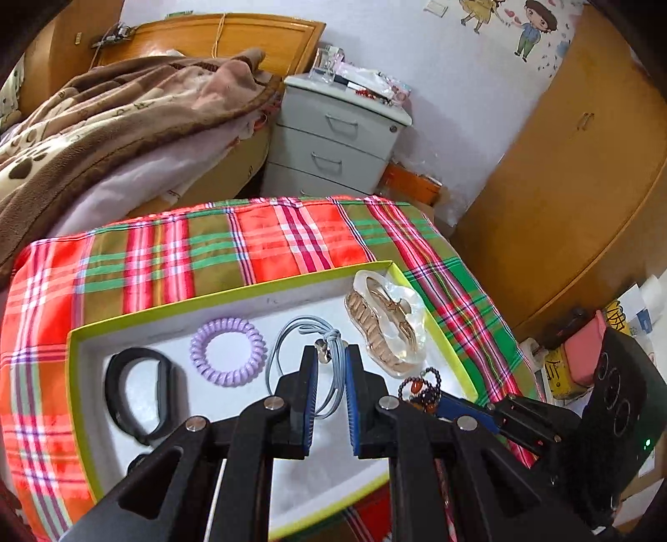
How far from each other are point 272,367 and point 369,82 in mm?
949

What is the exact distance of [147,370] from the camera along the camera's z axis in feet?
0.454

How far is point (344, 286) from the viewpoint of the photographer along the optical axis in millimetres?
226

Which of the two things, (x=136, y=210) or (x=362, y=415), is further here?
(x=136, y=210)

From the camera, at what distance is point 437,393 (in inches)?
6.07

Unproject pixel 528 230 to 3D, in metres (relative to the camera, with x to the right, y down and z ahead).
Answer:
(0.768, -0.216, 0.757)

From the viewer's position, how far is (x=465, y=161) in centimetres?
106.5

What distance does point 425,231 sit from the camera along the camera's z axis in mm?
362

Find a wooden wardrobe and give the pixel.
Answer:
(584, 188)

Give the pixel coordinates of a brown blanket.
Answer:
[104, 125]

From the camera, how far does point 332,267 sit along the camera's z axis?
253mm

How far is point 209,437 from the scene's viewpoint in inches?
2.46

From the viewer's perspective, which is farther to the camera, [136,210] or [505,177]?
[505,177]

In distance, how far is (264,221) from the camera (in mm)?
255

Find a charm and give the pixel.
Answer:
(323, 352)

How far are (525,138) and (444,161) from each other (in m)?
0.475

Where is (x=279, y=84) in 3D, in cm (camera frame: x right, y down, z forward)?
(-15.8, -63.0, 60.5)

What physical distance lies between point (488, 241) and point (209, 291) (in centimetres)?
120.2

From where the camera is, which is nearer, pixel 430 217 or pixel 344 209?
pixel 344 209

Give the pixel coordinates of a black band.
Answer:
(138, 392)

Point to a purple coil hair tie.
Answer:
[227, 352]

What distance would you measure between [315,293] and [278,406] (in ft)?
0.465
